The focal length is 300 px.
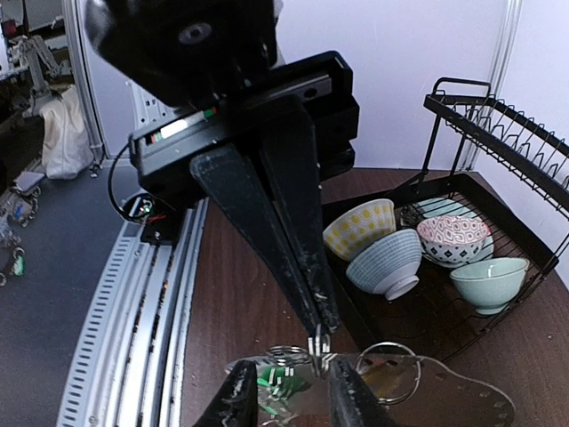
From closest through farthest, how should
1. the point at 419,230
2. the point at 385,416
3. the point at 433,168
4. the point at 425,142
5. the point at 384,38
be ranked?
1. the point at 385,416
2. the point at 419,230
3. the point at 384,38
4. the point at 425,142
5. the point at 433,168

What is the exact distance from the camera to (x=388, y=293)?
1.175 ft

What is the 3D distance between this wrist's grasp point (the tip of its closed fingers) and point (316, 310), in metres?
0.024

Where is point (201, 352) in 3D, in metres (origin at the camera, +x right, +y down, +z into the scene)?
(-0.109, 0.178, 0.341)

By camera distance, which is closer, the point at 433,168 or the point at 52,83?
the point at 433,168

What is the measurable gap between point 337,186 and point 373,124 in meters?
0.198

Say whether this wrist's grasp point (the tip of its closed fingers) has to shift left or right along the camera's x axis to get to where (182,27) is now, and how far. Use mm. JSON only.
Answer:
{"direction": "left", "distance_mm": 22}

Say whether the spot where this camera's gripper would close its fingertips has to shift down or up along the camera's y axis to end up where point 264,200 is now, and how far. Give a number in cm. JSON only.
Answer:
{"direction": "up", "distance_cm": 5.8}

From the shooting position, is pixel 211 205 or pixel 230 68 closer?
pixel 230 68

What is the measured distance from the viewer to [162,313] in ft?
1.241

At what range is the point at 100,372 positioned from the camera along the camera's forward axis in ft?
0.969

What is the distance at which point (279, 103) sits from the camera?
10.9cm

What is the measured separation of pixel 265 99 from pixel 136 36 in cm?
7.0

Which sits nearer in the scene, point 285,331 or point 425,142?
point 285,331

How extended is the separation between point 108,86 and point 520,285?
0.861 metres

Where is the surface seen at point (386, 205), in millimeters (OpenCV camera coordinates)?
(134, -8, 399)

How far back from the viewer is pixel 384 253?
349 millimetres

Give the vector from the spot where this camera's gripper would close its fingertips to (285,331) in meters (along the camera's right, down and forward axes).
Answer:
(-0.005, 0.102, 0.282)

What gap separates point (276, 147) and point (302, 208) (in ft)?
0.076

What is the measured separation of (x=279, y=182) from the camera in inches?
4.06

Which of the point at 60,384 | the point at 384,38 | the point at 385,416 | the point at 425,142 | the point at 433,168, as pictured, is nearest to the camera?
the point at 385,416

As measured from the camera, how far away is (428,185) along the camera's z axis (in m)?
0.544

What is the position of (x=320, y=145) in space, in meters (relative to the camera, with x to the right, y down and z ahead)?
(0.016, -0.033, 0.148)

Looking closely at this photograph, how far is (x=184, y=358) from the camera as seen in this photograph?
333 millimetres

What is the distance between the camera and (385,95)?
65.0 cm

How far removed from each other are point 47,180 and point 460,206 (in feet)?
3.203

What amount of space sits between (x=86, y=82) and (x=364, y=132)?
0.680 metres
